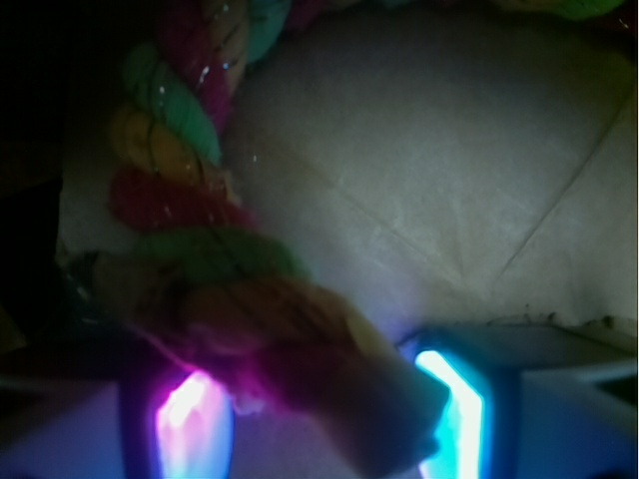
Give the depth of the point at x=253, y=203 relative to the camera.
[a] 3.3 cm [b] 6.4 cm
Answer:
b
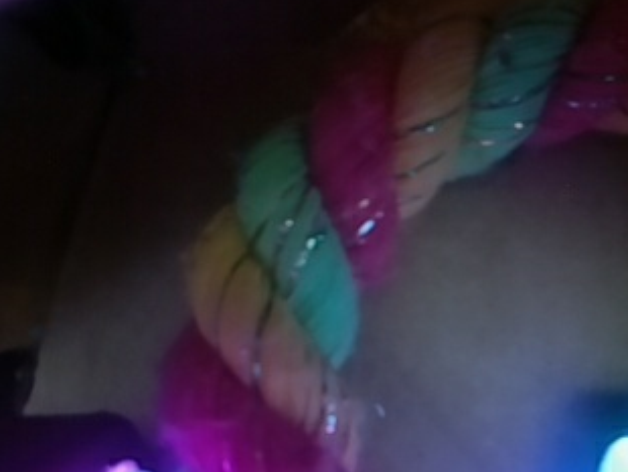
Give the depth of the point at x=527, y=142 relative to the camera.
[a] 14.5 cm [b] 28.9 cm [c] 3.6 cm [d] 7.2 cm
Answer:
d
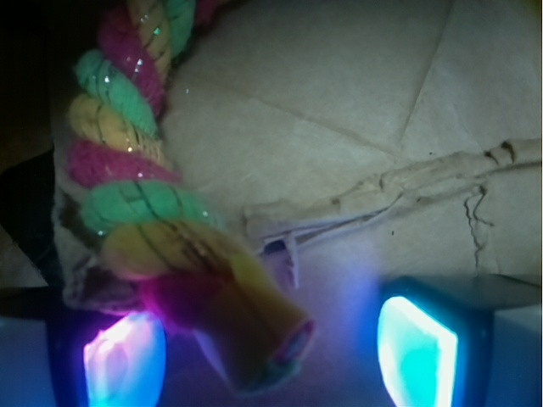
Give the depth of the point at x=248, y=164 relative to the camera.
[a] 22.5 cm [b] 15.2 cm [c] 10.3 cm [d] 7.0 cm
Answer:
d
